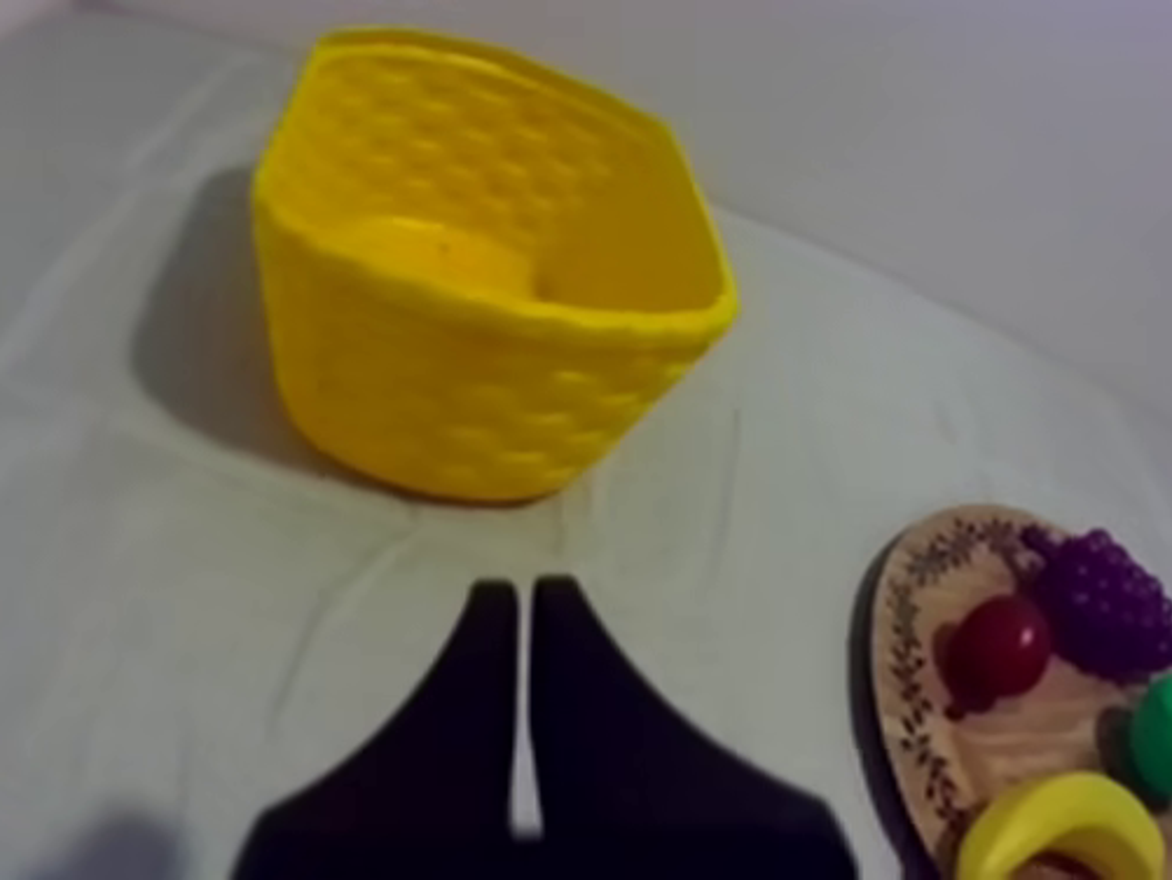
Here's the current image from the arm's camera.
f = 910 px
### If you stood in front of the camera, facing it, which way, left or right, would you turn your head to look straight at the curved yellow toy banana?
left

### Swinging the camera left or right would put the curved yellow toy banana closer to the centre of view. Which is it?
right

